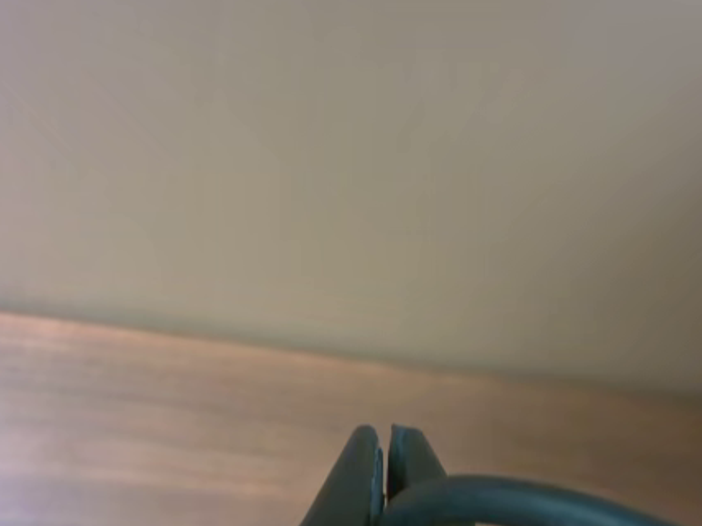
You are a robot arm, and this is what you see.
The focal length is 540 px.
How far back from the lens is the point at 632,360?
Answer:
64.2 cm.
How far off is the point at 426,117 from whoever took this picture?
Answer:
46.6 cm.
For this image, determine the depth of the point at 222,406.
Answer:
56.5 cm.
Give me the direct distance from the point at 33,69 to the point at 632,360.
Answer:
70.2 cm.
How far from the camera would you say the point at 188,188 is?
Answer:
52.4 cm.
What is the distance between the camera and the point at 69,503?
Answer:
47.1 cm.
Say which is more distant from the camera: the point at 365,493 or the point at 33,69.
Answer:
The point at 33,69.
